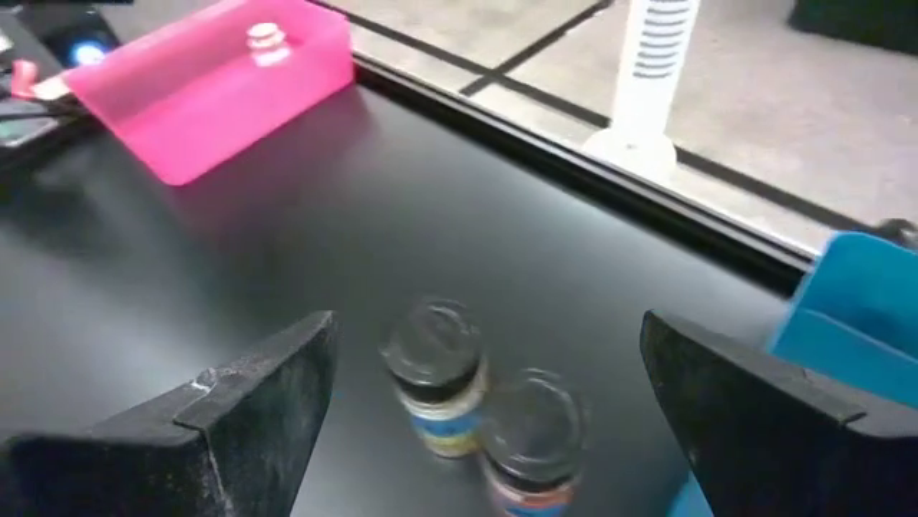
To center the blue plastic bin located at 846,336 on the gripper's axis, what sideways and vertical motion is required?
Move 236 mm to the right and 94 mm down.
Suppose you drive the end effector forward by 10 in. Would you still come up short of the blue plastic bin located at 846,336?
No.
